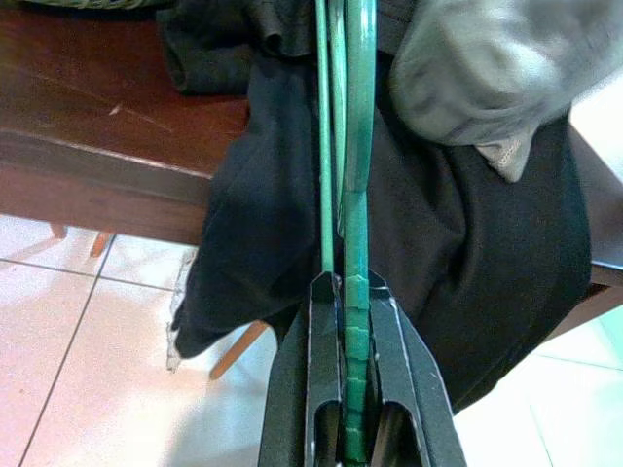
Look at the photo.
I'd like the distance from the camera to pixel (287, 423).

6.5 centimetres.

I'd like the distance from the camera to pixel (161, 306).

84.9 centimetres.

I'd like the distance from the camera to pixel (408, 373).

7.1 centimetres.

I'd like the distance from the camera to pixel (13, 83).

14.8 centimetres.

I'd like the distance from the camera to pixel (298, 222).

14.9 centimetres.

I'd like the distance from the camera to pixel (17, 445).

63.3 centimetres.

